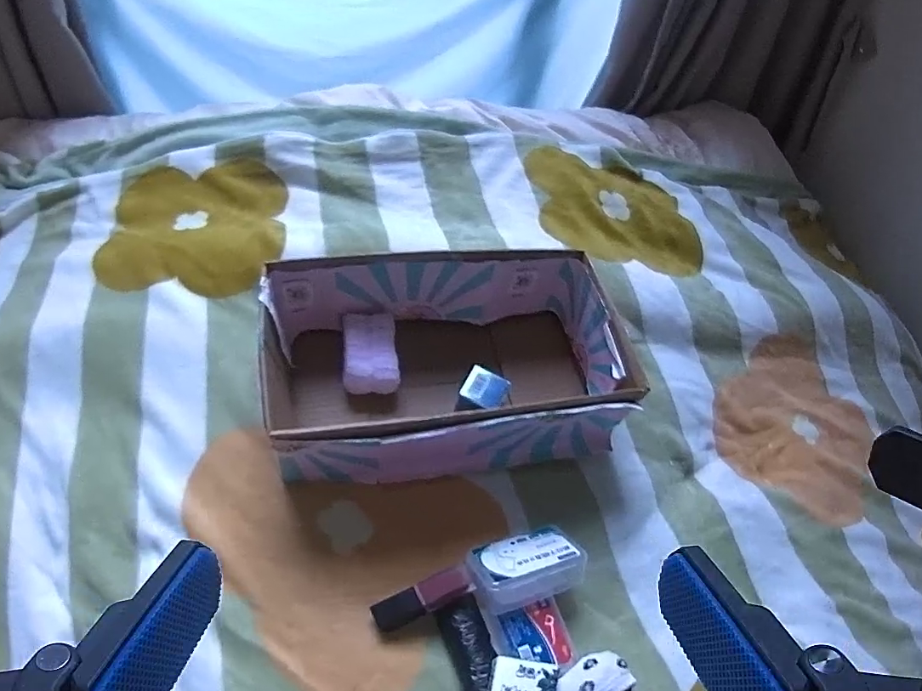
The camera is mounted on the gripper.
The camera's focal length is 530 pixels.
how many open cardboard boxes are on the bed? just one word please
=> one
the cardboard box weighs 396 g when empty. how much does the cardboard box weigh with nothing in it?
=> the cardboard box weighs 396 g when empty.
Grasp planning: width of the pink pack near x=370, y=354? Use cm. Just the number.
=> 5.0
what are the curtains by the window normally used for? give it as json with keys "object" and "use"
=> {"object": "curtains", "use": "covering a window to block light and give privacy"}
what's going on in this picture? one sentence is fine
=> a gripper is held over a bed with a striped, flowery cover, where an open box holds a couple of small items and a little pile of other things lies in front of it.
